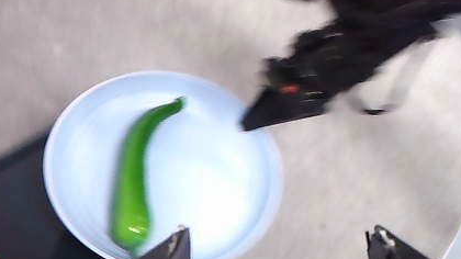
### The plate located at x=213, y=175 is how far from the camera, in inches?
21.4 inches

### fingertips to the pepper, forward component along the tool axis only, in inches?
11.4 inches

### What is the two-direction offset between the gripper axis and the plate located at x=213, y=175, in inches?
2.9 inches left; 6.0 inches down

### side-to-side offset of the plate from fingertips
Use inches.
2.9 inches left

